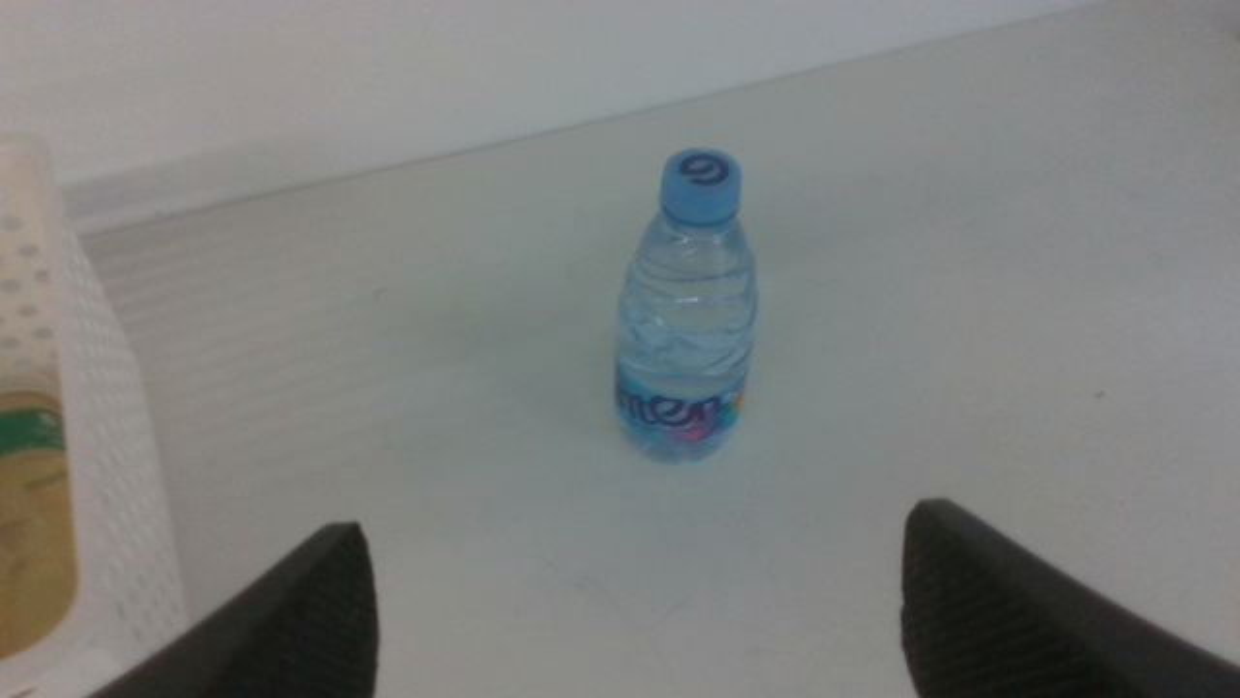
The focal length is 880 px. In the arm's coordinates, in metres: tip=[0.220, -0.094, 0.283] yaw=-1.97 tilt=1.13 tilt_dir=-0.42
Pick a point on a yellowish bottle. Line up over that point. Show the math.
Yellowish bottle: pixel (33, 512)
Spot straight below the gripper: below the picture
Gap right in the picture ≈ -0.246 m
Gap up in the picture ≈ 0.153 m
Picture right, in the arm's axes = (cos(yaw), sin(yaw)) = (cos(-1.97), sin(-1.97)) = (-0.389, -0.921)
Picture up, in the arm's axes = (-sin(yaw), cos(yaw)) = (0.921, -0.389)
Move = gap right * picture right + gap up * picture up = -0.246 * (-0.389, -0.921) + 0.153 * (0.921, -0.389) = (0.237, 0.167) m
New position = tip + move = (0.220, -0.094) + (0.237, 0.167) = (0.457, 0.073) m
Distance to move = sqrt(0.237^2 + 0.167^2) = 0.290 m
Lined up to begin with (within 0.02 m)? 0.290 >= 0.02, so no
